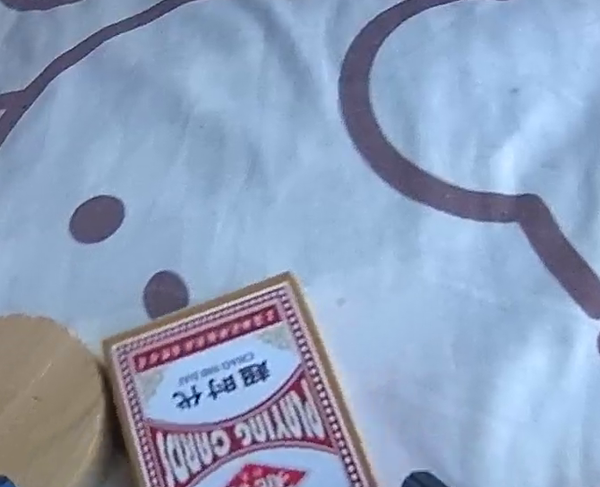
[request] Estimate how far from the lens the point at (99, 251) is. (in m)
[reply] 0.216 m
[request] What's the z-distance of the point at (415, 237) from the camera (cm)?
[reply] 20.3 cm
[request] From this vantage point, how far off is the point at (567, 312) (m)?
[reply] 0.183 m
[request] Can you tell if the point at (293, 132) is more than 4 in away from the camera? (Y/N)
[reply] Y
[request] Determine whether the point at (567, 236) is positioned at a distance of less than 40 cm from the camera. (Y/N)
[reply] Y
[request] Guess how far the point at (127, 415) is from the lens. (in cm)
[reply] 15.1 cm
